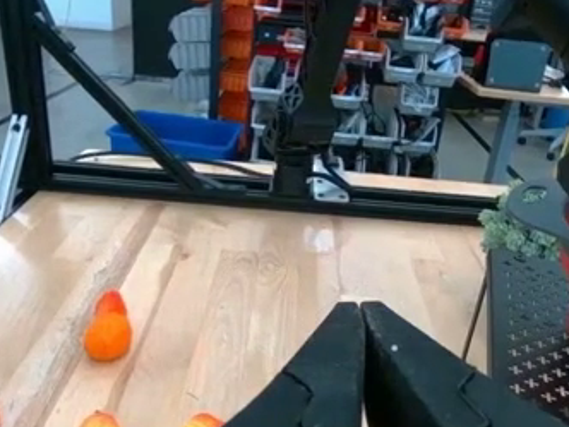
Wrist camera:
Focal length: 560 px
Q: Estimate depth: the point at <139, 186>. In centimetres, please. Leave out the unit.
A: 79.8
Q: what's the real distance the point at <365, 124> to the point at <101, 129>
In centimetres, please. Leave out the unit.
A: 179.2
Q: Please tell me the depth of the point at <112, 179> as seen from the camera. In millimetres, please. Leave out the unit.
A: 810
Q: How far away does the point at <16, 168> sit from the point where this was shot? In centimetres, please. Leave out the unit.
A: 73.5
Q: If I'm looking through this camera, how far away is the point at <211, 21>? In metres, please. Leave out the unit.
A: 2.883
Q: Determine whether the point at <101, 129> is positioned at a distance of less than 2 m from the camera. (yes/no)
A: no
